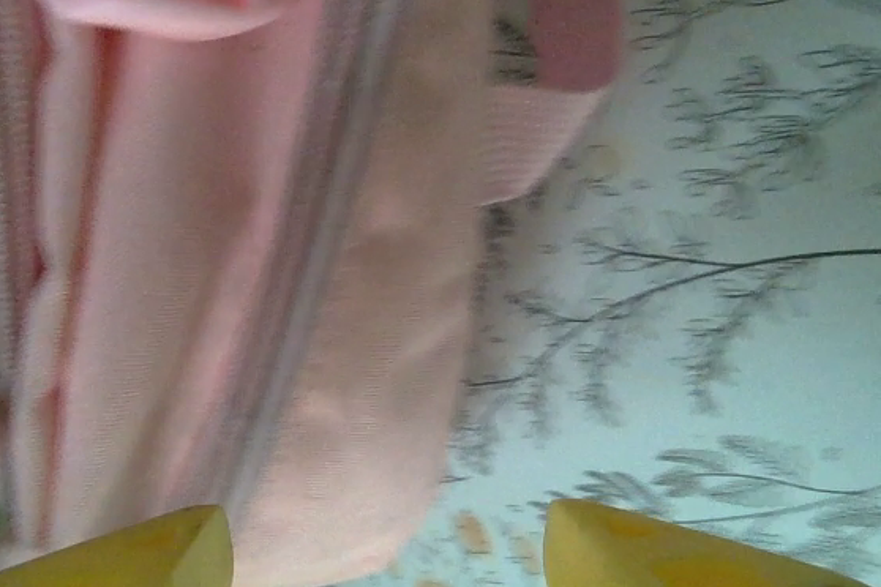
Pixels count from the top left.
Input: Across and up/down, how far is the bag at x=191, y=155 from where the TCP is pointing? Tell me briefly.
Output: Slide 3.5 cm to the left and 4.8 cm up.
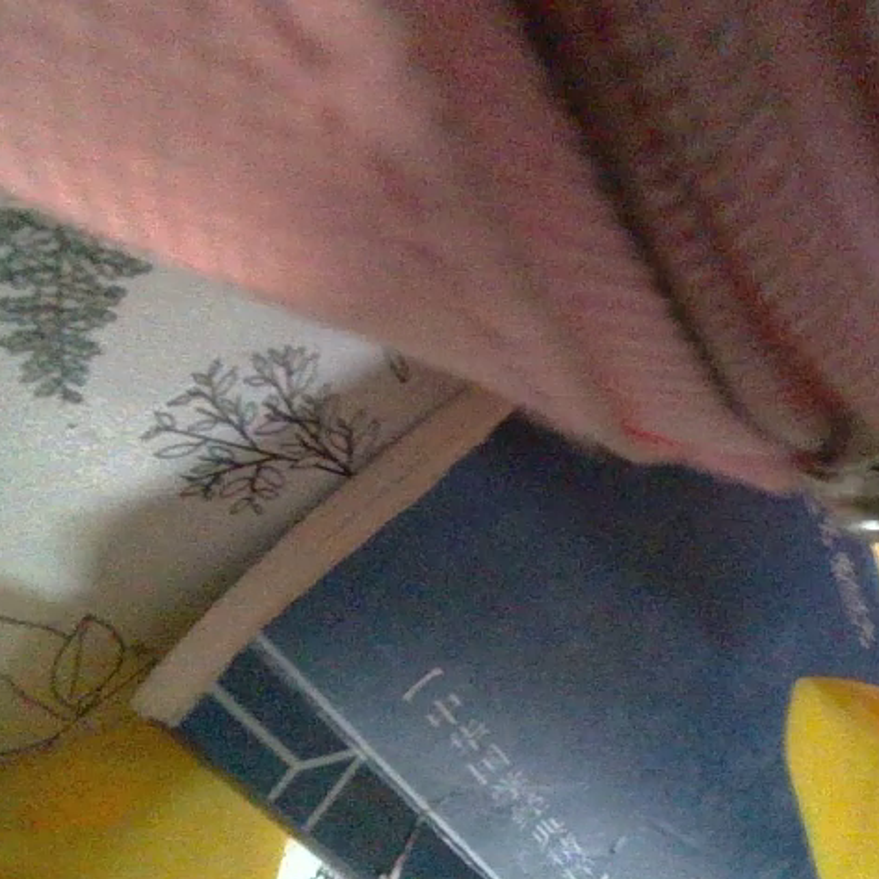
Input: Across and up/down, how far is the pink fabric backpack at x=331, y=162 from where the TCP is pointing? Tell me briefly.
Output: Slide 1.6 cm to the left and 6.8 cm up.
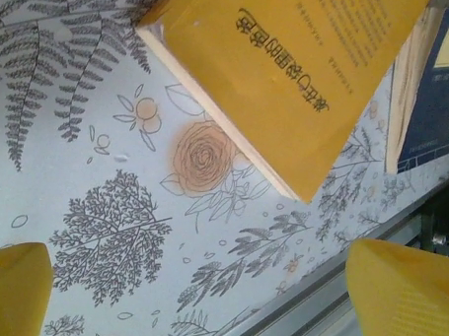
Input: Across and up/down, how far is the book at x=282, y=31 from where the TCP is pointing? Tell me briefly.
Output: Slide 4.4 cm to the right and 2.6 cm up.
